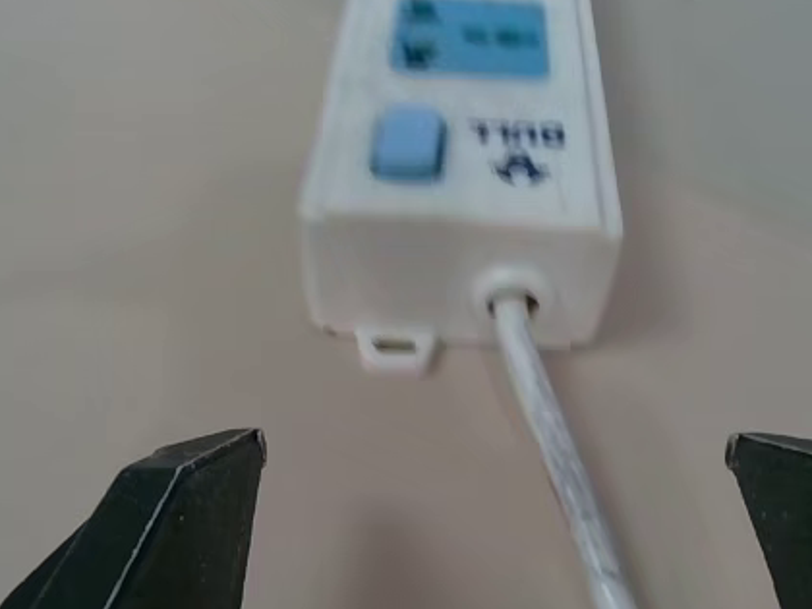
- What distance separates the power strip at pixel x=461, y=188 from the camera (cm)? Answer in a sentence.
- The distance between the lens and the power strip at pixel x=461, y=188 is 14.5 cm.
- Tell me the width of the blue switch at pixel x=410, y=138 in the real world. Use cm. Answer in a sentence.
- The breadth of the blue switch at pixel x=410, y=138 is about 1.4 cm.
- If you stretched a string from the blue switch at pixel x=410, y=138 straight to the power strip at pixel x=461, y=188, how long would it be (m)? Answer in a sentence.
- The straight-line distance between the blue switch at pixel x=410, y=138 and the power strip at pixel x=461, y=188 is 0.014 m.
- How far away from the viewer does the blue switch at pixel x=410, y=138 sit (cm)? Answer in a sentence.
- The camera sees the blue switch at pixel x=410, y=138 at a depth of 14.8 cm.
